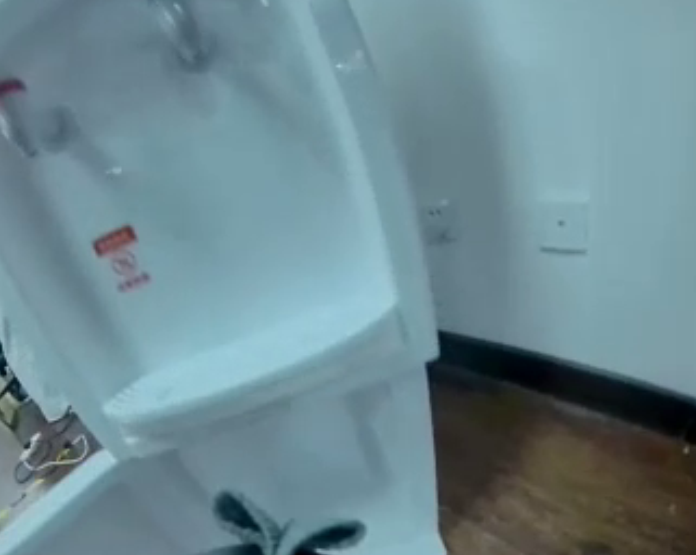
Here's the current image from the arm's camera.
What depth would a depth sensor at the camera report for pixel 408,551?
[a] 37.1 centimeters
[b] 71.5 centimeters
[c] 19.3 centimeters
a
Is pixel 352,282 nearer to the camera than pixel 395,480, or the other way round?
[a] pixel 395,480
[b] pixel 352,282
b
For pixel 562,315 and pixel 291,354, which is farther from the camera?
[a] pixel 291,354
[b] pixel 562,315
b
What's the z-distance of pixel 155,478 from the camera?
[a] 13.0 centimeters
[b] 23.9 centimeters
b
Let me know whether pixel 393,486 is farther from the camera than 20 centimeters.
[a] Yes
[b] No
a
